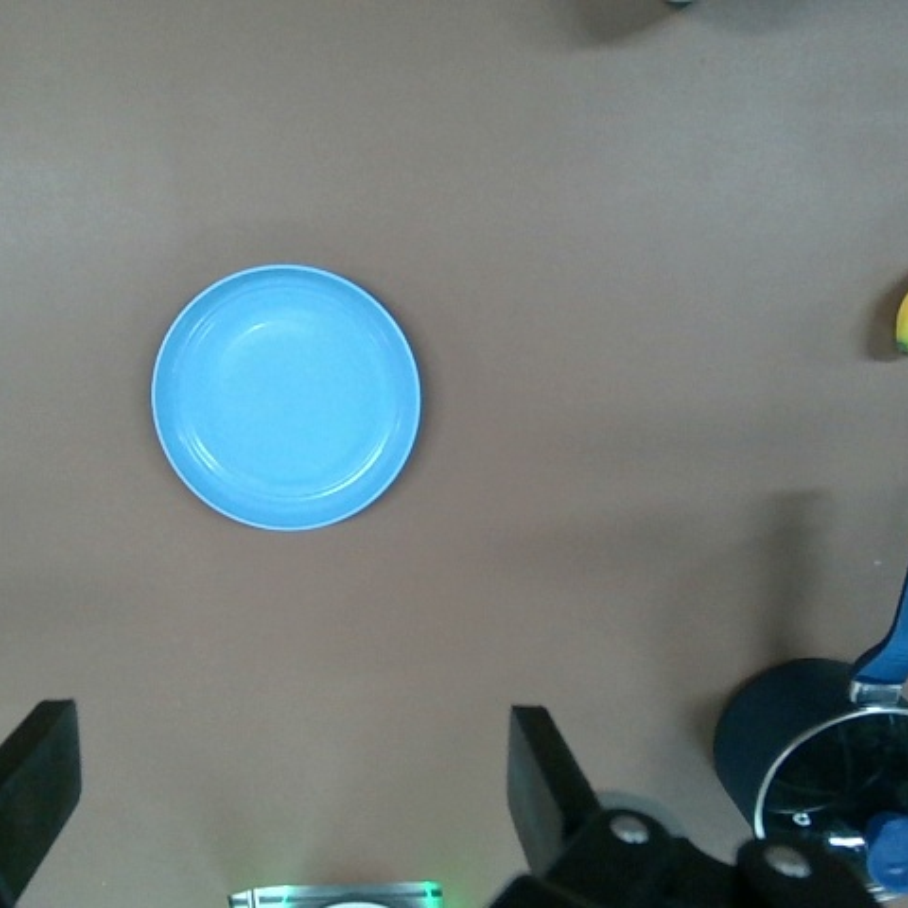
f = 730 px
### What's the horizontal offset of the blue plate at (288, 398) from the tool tip in this view?
Options: left 3.1 cm | right 3.1 cm
left 3.1 cm

### The blue plate at (288, 398): how far above or below the gripper axis, as the wrist camera sees it?
Options: down 5.8 cm | up 5.8 cm
up 5.8 cm

### Determine the axial distance between the fingertips and the blue plate at (288, 398).
Options: 40.0 cm | 21.3 cm
40.0 cm

